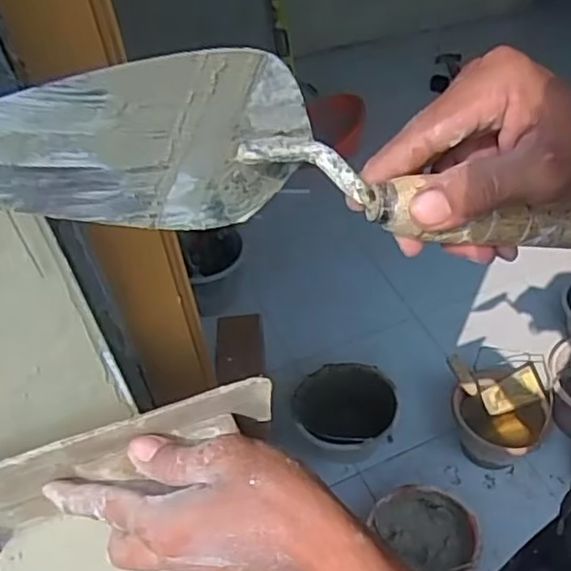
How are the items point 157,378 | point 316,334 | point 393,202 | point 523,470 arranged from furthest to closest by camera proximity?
1. point 316,334
2. point 523,470
3. point 157,378
4. point 393,202

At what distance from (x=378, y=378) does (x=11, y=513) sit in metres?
1.253

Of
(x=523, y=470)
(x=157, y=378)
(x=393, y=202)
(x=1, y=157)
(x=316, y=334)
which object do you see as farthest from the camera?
(x=316, y=334)

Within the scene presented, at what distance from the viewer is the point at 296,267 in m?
1.984

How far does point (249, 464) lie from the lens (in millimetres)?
328

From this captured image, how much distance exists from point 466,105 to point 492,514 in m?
1.394

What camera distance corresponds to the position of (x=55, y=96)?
25.2cm

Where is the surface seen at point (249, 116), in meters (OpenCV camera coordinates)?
(-0.012, -0.071, 0.297)

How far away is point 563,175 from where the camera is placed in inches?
11.16

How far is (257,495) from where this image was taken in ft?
1.044

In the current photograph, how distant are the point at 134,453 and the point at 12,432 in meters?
0.063

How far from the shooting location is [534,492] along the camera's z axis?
1.465 m

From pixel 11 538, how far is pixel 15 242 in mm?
204

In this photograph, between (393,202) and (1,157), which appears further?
(393,202)

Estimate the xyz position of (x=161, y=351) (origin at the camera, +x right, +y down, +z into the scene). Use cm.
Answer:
(-8.1, 4.9, 46.3)

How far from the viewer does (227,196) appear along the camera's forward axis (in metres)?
0.327

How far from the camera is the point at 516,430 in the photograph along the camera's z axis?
1.470 m

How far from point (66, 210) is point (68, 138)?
34 millimetres

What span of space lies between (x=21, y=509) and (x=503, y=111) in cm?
34.4

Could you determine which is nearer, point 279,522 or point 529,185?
point 529,185

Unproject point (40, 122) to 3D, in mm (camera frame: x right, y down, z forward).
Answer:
(-83, -55, 257)

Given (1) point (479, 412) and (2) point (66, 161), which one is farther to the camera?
(1) point (479, 412)

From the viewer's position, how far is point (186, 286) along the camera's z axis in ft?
1.461
